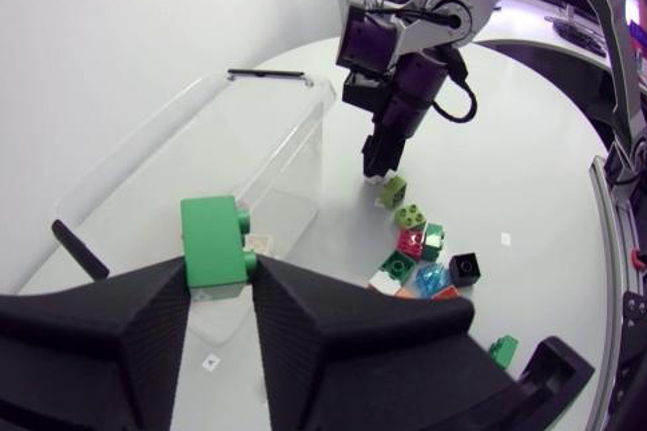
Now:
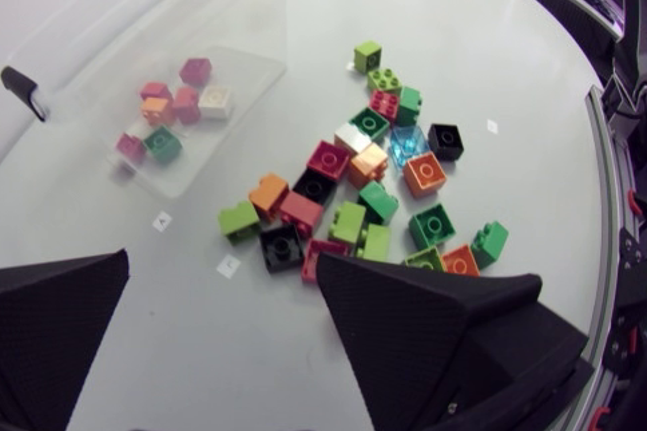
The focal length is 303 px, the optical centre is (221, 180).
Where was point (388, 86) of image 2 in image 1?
[413, 223]
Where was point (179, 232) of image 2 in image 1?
[227, 372]
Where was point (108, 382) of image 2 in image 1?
out of view
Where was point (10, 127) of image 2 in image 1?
[42, 242]
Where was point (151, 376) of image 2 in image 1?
out of view
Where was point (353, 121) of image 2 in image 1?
[384, 266]
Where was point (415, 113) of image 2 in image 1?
[438, 249]
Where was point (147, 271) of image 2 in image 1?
[198, 405]
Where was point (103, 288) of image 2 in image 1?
on the gripper
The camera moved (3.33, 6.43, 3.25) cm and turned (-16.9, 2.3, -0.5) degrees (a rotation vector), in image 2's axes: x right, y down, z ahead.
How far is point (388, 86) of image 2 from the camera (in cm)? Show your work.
In image 1: (413, 223)
Lens distortion: too large to triangulate
Estimated depth ~ 28.8 cm
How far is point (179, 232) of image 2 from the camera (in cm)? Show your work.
In image 1: (227, 372)
Lens distortion: too large to triangulate
Estimated depth ~ 29.0 cm
